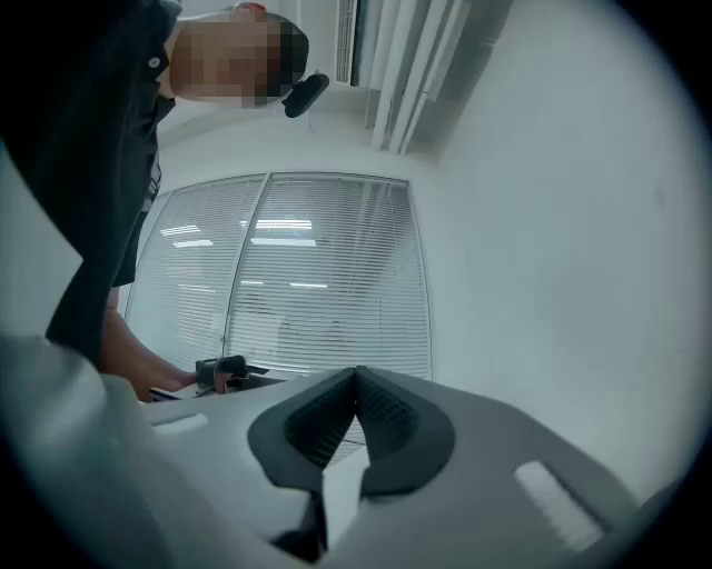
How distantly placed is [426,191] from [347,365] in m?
1.212

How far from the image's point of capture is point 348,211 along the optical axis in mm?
994

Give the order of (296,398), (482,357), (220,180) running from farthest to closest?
(220,180) → (482,357) → (296,398)

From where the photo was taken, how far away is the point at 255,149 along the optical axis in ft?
3.731

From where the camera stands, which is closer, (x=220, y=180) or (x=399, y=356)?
(x=399, y=356)

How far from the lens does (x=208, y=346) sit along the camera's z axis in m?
0.653

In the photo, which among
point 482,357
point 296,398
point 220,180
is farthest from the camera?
point 220,180

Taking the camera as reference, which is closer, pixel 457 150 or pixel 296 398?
pixel 296 398

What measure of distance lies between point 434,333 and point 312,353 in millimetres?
591

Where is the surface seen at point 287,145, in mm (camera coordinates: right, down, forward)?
(-601, -1210, 1164)

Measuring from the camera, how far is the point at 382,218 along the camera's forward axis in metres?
1.013

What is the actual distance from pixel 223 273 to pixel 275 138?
1.377 m

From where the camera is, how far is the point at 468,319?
767 mm

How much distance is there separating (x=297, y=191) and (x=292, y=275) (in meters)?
0.612

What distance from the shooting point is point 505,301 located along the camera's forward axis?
605mm

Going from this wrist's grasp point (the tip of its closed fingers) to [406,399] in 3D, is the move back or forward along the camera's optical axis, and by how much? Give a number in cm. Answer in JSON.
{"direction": "back", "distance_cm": 4.5}

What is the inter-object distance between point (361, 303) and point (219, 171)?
160.9 cm

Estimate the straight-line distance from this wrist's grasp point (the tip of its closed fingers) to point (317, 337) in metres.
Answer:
0.693

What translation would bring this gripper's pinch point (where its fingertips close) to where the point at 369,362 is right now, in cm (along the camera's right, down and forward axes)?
(7.0, 31.8, 62.9)

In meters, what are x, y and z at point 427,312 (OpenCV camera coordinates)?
(0.361, 0.151, 0.807)

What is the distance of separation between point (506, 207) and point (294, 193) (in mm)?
1211

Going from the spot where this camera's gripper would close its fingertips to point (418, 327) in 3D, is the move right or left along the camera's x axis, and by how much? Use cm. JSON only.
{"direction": "right", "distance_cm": 32.7}

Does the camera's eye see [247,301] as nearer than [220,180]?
Yes

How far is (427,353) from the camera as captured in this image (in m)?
0.767

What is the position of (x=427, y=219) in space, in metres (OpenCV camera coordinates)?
(0.451, -0.404, 0.980)

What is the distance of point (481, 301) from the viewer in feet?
2.502

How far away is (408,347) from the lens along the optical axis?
2.559 feet
